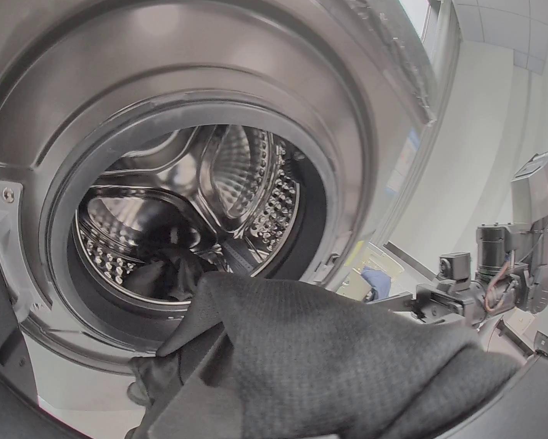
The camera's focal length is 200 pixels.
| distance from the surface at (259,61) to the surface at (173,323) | 13 in |
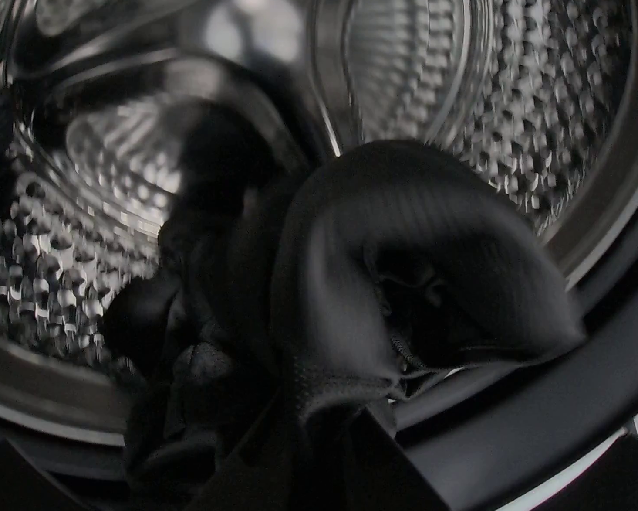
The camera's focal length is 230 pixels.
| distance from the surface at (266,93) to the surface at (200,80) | 2 in |
